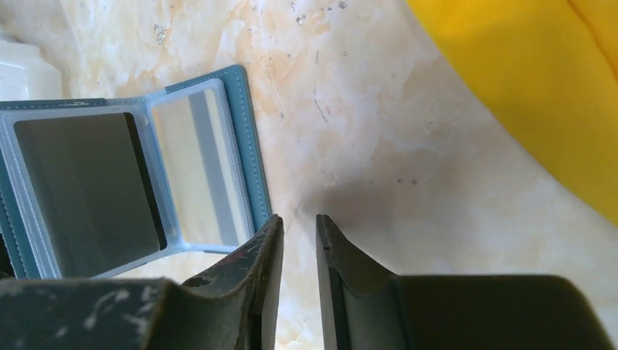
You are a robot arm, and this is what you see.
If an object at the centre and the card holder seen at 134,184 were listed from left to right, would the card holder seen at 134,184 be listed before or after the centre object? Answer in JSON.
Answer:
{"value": "before"}
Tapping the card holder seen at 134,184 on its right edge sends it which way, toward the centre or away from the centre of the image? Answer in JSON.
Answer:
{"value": "away from the centre"}
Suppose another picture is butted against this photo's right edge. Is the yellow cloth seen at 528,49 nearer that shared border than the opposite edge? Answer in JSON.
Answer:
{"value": "yes"}
